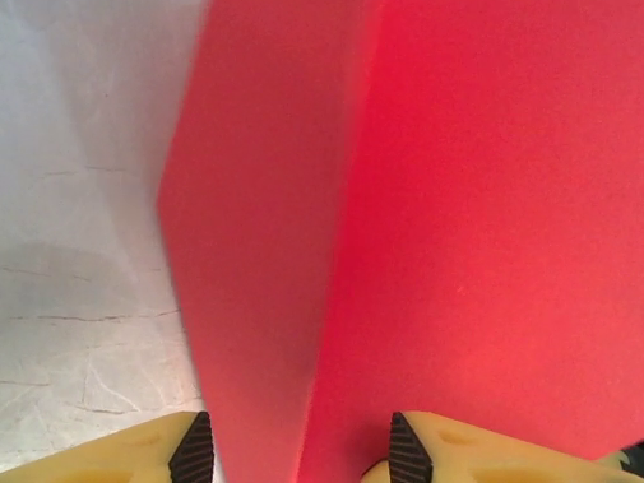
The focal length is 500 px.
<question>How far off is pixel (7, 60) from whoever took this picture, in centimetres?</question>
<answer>Looks like 9.5 cm.</answer>
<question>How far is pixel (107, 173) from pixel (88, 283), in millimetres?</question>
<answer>Close to 25 mm.</answer>
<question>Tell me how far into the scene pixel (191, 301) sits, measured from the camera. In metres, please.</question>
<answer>Close to 0.127 m.</answer>
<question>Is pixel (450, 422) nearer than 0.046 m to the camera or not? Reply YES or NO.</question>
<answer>NO</answer>
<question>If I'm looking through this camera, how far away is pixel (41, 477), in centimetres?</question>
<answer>Somewhere near 6.4 cm.</answer>
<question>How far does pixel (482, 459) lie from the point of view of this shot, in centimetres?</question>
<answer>Looks like 7.1 cm.</answer>
